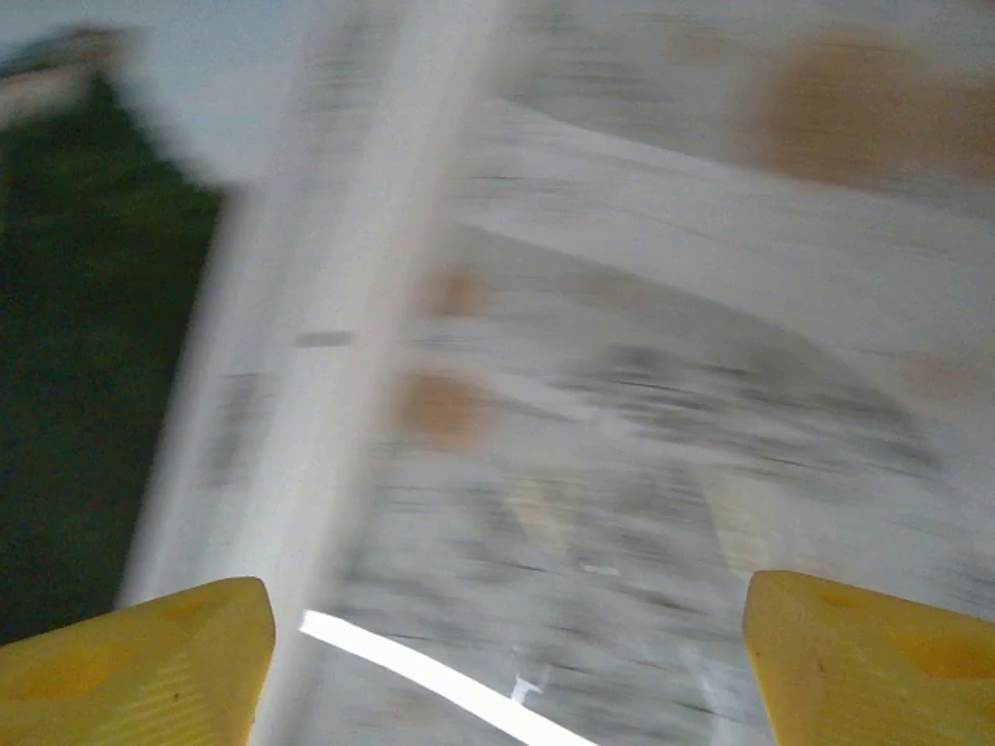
Under 4 in from my fingertips to the green hill?
A) No
B) Yes

A) No

